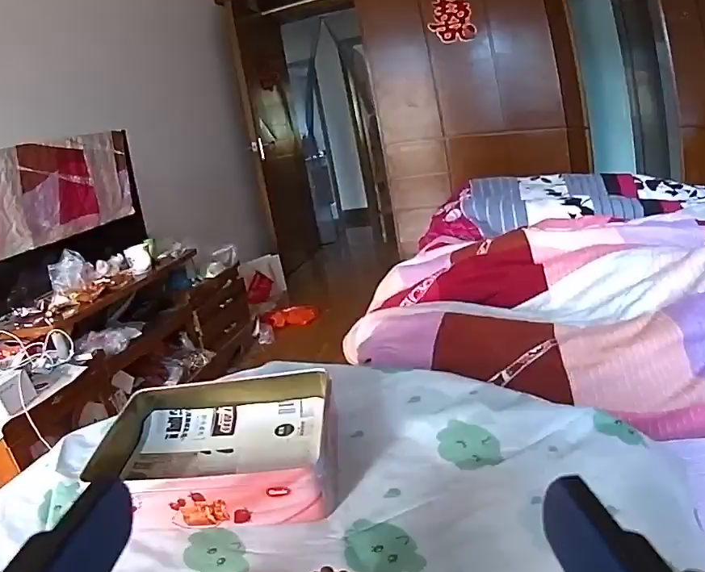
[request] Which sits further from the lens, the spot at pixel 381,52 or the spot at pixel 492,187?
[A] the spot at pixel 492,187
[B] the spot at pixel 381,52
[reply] [B]
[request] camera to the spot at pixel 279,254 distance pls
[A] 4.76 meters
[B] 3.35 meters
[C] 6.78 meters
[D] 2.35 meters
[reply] [B]
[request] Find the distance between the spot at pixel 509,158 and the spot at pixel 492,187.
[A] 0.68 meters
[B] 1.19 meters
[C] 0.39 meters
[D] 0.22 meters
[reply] [B]
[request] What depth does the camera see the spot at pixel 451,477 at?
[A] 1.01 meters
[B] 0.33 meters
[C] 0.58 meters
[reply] [B]
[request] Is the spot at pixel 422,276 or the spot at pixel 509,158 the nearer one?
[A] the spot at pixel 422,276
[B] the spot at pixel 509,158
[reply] [A]
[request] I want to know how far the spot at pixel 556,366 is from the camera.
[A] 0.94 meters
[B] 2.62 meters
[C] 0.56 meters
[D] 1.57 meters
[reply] [C]
